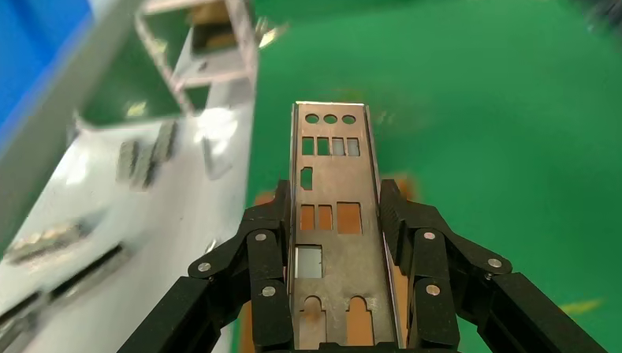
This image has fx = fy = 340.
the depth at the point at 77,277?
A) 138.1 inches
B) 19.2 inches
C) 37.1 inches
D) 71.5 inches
B) 19.2 inches
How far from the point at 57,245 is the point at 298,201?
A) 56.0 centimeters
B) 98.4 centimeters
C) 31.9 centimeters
A) 56.0 centimeters
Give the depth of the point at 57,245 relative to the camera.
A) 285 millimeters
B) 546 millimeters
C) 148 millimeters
B) 546 millimeters
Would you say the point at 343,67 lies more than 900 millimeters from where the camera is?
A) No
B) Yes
A) No
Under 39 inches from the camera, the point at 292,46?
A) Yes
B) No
A) Yes
